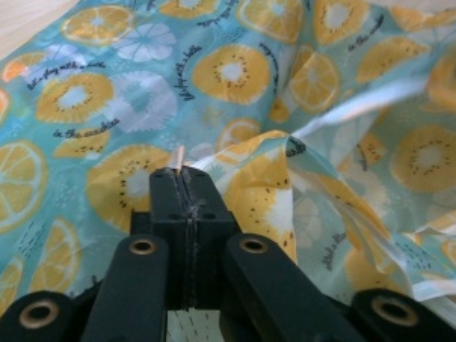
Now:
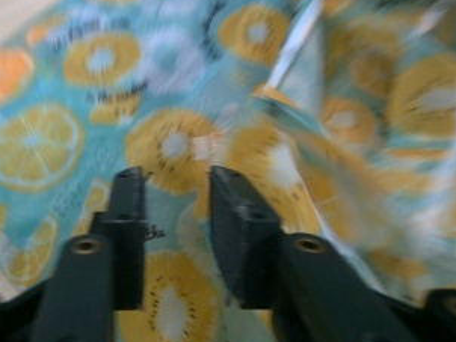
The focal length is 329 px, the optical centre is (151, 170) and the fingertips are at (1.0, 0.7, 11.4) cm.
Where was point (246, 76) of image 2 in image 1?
[221, 112]
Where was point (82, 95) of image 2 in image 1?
[51, 133]
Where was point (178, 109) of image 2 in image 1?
[147, 147]
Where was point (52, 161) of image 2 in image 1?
[15, 201]
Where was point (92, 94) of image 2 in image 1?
[61, 131]
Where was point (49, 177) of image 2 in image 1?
[13, 216]
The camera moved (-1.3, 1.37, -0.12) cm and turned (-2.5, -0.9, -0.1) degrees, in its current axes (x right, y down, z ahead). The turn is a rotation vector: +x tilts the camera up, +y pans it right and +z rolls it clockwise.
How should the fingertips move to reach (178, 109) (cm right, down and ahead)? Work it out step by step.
Same point in image 1: (147, 147)
Lens distortion: small
With the camera's turn undone = (147, 147) rotated by (2.5, 0.9, 0.1) degrees = (152, 133)
Disparity in x = 152 − 178 = -26 px
Pixels from centre = 152 − 151 = 1 px
Depth = (focal length × move right − pixels from centre × move ahead) / disparity = (329 × (-1.3) − 1 × (-0.12)) / (-26) = (-427.7 − (-0.12)) / (-26) = -427.58 / (-26) = 16.4 cm
Right of the camera = (x − centre x) × depth / focal length = (178 − 151) × 16.4 / 329 = 1.3 cm
Down from the camera = (y − centre y) × depth / focal length = (109 − 170) × 16.4 / 329 = -3.0 cm
Offset = (right, down, depth) − fingertips = (1.3, -3.0, 16.4) − (1.0, 0.7, 11.4) = (0.3, -3.7, 5.0) cm
Is that point where the fingertips would close? no
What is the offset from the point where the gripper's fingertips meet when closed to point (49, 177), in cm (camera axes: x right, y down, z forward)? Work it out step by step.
Same point in image 1: (13, 216)
Lens distortion: small
With the camera's turn undone = (13, 216) rotated by (2.5, 0.9, 0.1) degrees = (20, 201)
Disparity in x = 20 − 49 = -29 px
Pixels from centre = 20 − 151 = -131 px
Depth = (focal length × move right − pixels from centre × move ahead) / disparity = (329 × (-1.3) − (-131) × (-0.12)) / (-29) = (-427.7 − 15.72) / (-29) = -443.42 / (-29) = 15.3 cm
Right of the camera = (x − centre x) × depth / focal length = (49 − 151) × 15.3 / 329 = -4.7 cm
Down from the camera = (y − centre y) × depth / focal length = (177 − 170) × 15.3 / 329 = 0.3 cm
Offset = (right, down, depth) − fingertips = (-4.7, 0.3, 15.3) − (1.0, 0.7, 11.4) = (-5.7, -0.4, 3.9) cm
Is that point where the fingertips would close? no
